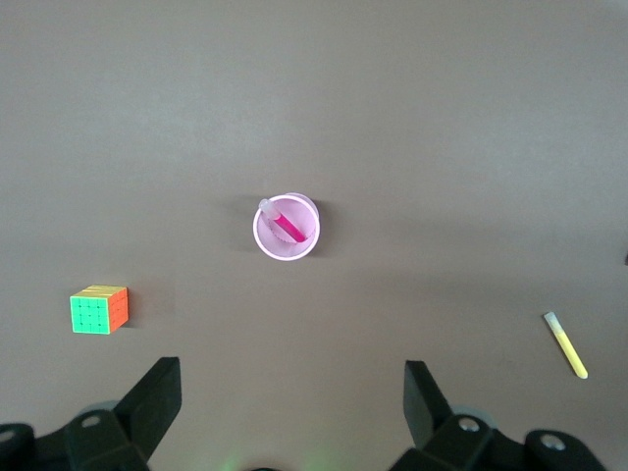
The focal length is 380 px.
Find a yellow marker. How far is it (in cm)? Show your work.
Location: (570, 352)
Edge pixels: (548, 313), (584, 378)
Apparent size = √((584 - 548)² + (378 - 313)²) = 74 px
True size ≈ 13.0 cm
Distance = focal length × true size / apparent size = 380 × 13.0 / 74 = 66.8 cm
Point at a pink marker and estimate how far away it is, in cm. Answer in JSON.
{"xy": [269, 208], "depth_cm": 50.3}
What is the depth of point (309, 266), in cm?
62.5
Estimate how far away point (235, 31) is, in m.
0.564
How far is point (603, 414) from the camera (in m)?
0.655
